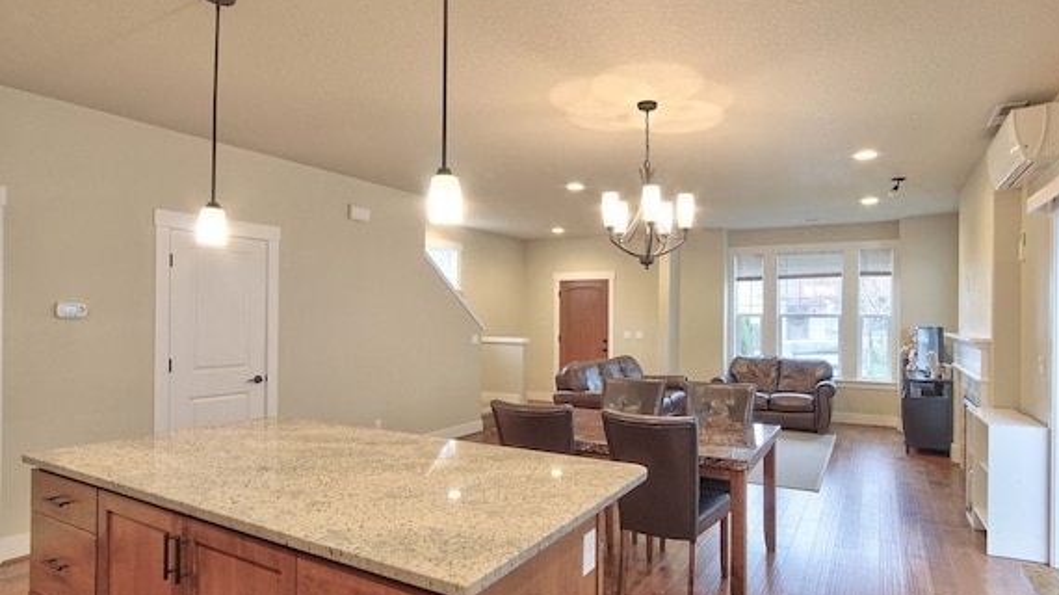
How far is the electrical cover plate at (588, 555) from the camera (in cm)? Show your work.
Endpoints: (589, 531), (589, 573)
True size: about 11.3 cm
Size in the image = 573 - 531 = 42 px
Focal length: about 590 px
Depth = focal length * true size / size in the image = 590 * 11.3 / 42 = 158.7 cm
